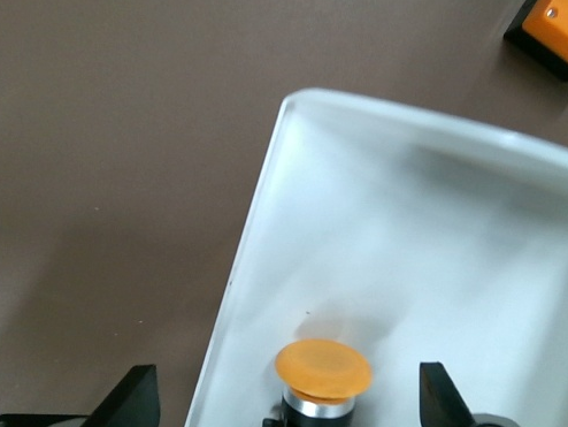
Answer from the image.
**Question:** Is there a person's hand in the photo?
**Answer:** No, there is no hand in view.

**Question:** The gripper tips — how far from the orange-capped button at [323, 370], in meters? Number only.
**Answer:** 0.014

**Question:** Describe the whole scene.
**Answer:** A white tray with raised edges sits on a plain brown surface, seen from above. Two black gripper fingers come in from the bottom edge, with a round orange cap on a silver and black body between them. Part of an orange and black object shows in the top right corner.

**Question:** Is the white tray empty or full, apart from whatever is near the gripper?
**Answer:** It looks empty.

